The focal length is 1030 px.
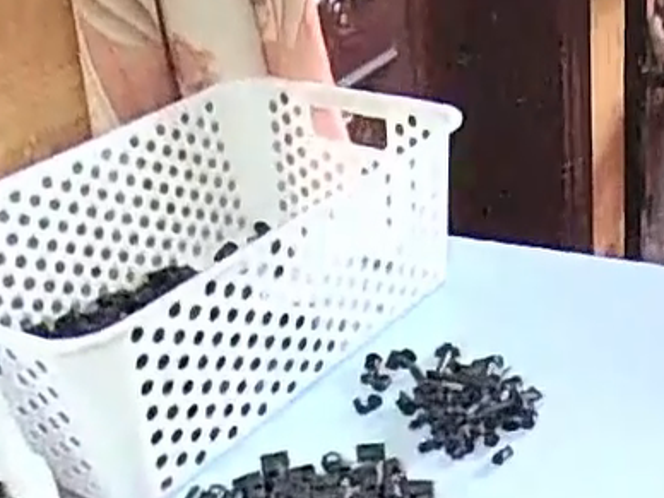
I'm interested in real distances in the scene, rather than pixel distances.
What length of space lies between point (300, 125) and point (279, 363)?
0.690 ft

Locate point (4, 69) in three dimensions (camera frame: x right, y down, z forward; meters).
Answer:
(-0.202, -0.112, 0.663)

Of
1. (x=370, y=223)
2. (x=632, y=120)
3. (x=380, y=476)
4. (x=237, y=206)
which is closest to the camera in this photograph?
(x=380, y=476)

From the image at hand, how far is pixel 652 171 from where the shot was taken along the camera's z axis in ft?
5.479

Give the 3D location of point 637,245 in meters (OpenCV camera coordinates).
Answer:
(0.531, -0.006, 1.757)

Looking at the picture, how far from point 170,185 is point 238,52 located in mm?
105

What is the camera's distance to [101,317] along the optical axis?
0.674m

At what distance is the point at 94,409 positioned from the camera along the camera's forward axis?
486 mm

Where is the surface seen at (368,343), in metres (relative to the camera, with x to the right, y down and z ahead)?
(0.022, 0.055, 0.608)

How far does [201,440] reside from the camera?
0.524m

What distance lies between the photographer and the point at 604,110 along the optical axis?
4.883 feet

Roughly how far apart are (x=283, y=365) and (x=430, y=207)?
5.14 inches

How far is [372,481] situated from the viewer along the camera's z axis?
0.504 m

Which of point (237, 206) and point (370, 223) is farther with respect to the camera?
point (237, 206)

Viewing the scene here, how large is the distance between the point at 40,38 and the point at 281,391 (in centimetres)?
28.7

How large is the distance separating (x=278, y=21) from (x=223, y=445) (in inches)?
12.16

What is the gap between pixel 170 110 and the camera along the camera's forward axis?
696 mm

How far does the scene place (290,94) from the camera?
0.708 meters

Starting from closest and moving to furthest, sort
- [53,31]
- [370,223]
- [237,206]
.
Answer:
[370,223], [53,31], [237,206]

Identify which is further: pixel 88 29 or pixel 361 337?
pixel 88 29

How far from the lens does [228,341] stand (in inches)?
20.41

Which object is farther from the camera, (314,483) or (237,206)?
(237,206)

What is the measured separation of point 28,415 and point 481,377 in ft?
0.760
